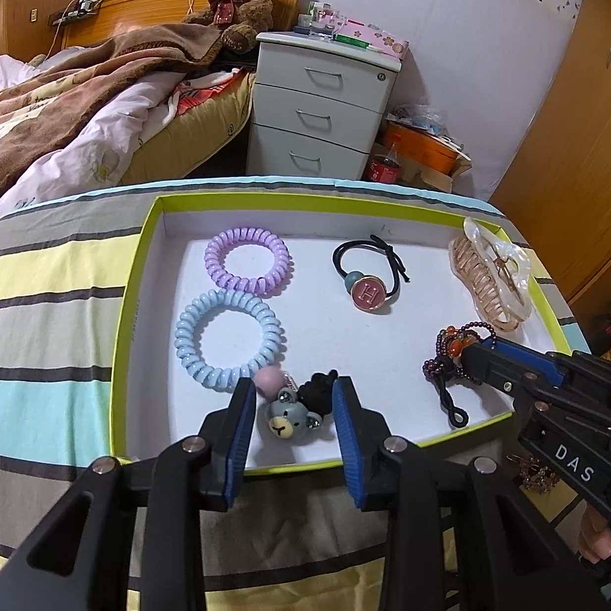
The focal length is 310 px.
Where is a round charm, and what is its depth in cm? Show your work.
Position in the image: (367, 291)
Edge pixels: (350, 293), (386, 293)
Span in the image = 386 - 350 = 36 px
Real span ≈ 2.0 cm
Depth = focal length × real span / span in the image = 310 × 2.0 / 36 = 17.2 cm
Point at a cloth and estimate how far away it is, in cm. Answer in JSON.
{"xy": [80, 90], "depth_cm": 47.6}
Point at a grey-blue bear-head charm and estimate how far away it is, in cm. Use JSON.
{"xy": [290, 417], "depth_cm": 11.8}
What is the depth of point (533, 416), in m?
0.086
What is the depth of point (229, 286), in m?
0.163
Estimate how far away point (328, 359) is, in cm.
15.5
